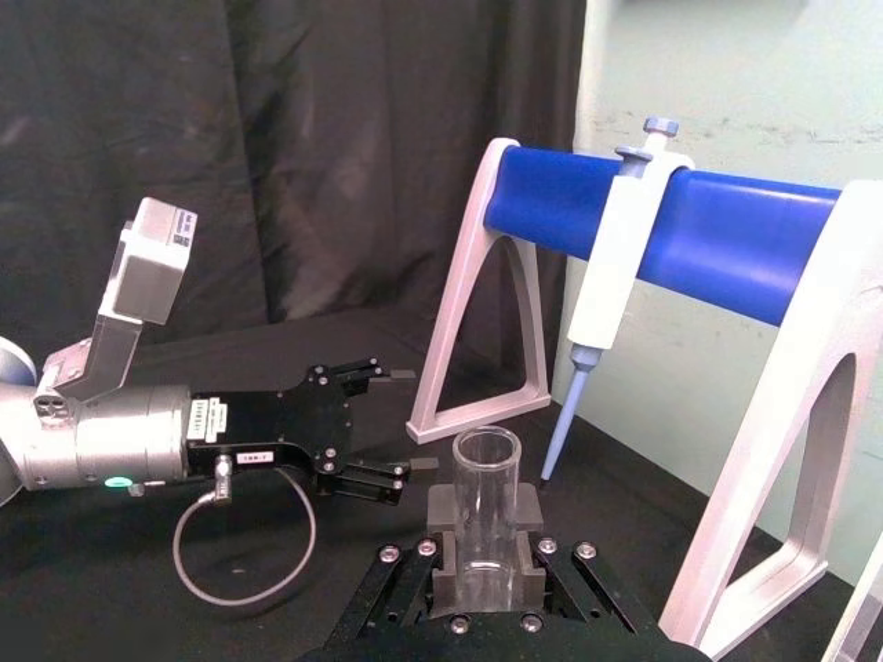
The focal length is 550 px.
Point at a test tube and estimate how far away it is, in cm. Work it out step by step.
Location: (486, 451)
Edge pixels: (455, 519), (515, 519)
Apparent size = 515 - 455 = 60 px
Real size ≈ 1.6 cm
Distance = focal length × real size / apparent size = 550 × 1.6 / 60 = 14.7 cm
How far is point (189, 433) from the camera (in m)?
0.312
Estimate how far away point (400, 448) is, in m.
0.505
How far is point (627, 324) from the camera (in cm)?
85.9
